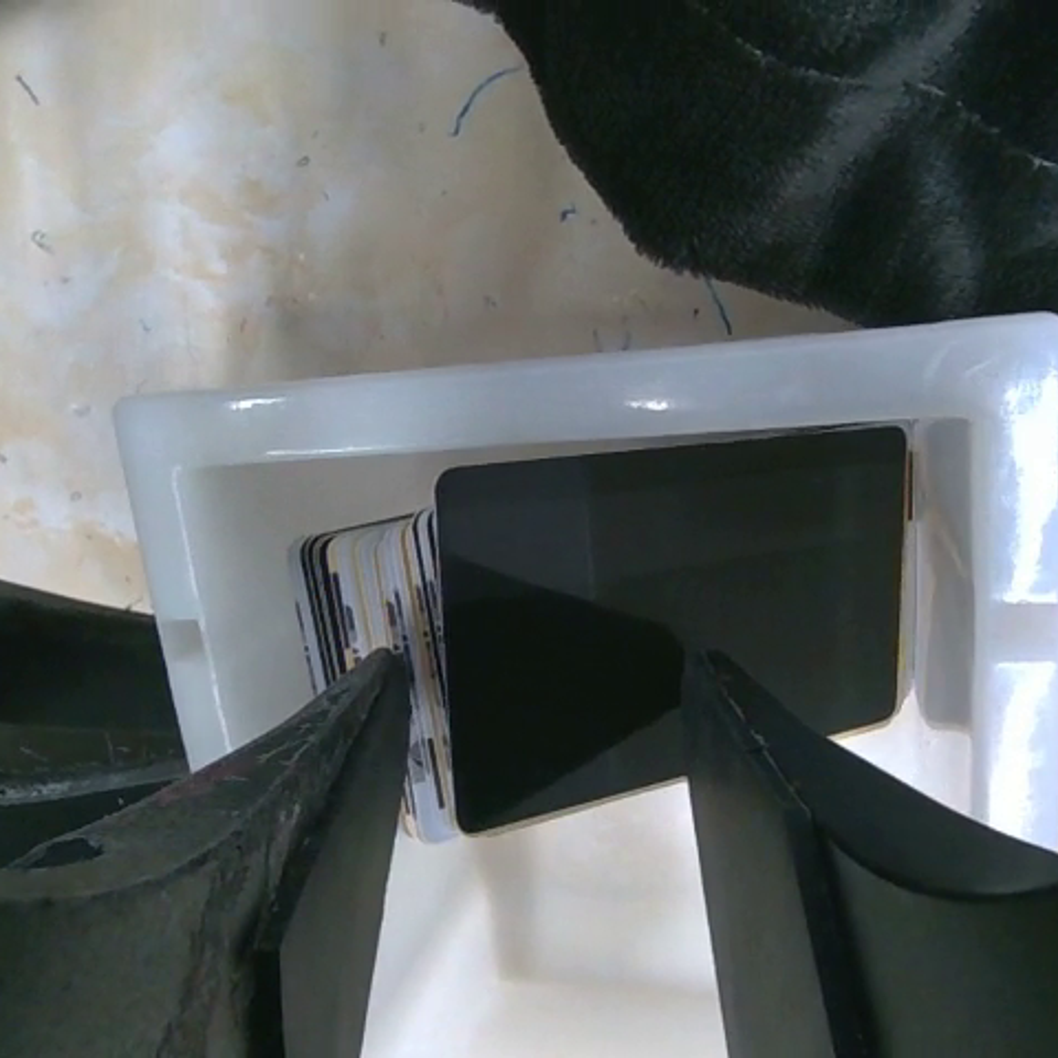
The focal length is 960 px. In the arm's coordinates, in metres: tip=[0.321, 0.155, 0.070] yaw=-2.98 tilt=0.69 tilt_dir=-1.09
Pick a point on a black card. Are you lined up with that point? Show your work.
Black card: pixel (721, 545)
Going straight down, the gripper lands at: (550, 666)
Error right in the image: about 0.024 m
Error up in the image: about 0.019 m
Image right, in the arm's axes = (cos(yaw), sin(yaw)) = (cos(-2.98), sin(-2.98)) = (-0.987, -0.161)
Image up, in the arm's axes = (-sin(yaw), cos(yaw)) = (0.161, -0.987)
Move = error right * image right + error up * image up = 0.024 * (-0.987, -0.161) + 0.019 * (0.161, -0.987) = (-0.021, -0.023) m
Target = tip + move = (0.321, 0.155) + (-0.021, -0.023) = (0.300, 0.132) m
Distance to move = sqrt((-0.021)^2 + (-0.023)^2) = 0.031 m
Lined up (within 0.02 m)? 0.031 >= 0.02, so no
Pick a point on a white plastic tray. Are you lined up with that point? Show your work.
White plastic tray: pixel (545, 946)
Going straight down, the gripper lands at: (550, 666)
Error right in the image: about -0.019 m
Error up in the image: about -0.095 m
Image right, in the arm's axes = (cos(yaw), sin(yaw)) = (cos(-2.98), sin(-2.98)) = (-0.987, -0.161)
Image up, in the arm's axes = (-sin(yaw), cos(yaw)) = (0.161, -0.987)
Move = error right * image right + error up * image up = -0.019 * (-0.987, -0.161) + (-0.095) * (0.161, -0.987) = (0.003, 0.097) m
Target = tip + move = (0.321, 0.155) + (0.003, 0.097) = (0.324, 0.252) m
Distance to move = sqrt(0.003^2 + 0.097^2) = 0.097 m
Lined up (within 0.02 m)? 0.097 >= 0.02, so no
